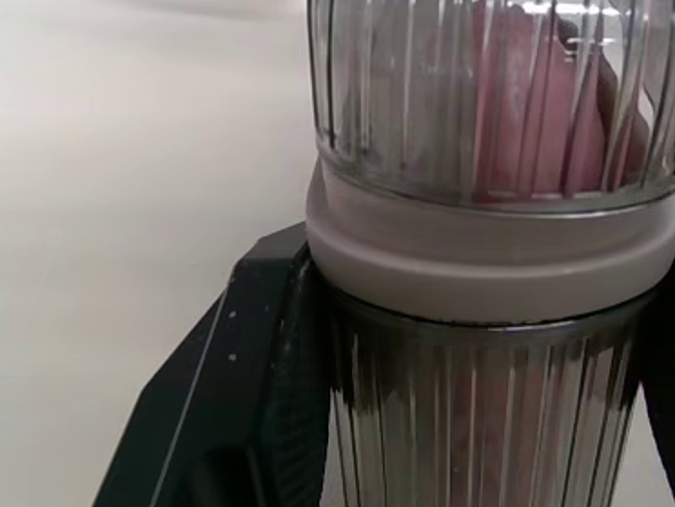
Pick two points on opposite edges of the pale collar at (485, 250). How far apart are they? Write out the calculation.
True span ≈ 3.7 cm
Endpoints: (306, 232), (666, 269)
Span in the image = √((666 − 306)² + (269 − 232)²) = 362 px
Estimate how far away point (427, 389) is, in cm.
7.4
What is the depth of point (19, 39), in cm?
28.3
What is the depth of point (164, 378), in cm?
6.3
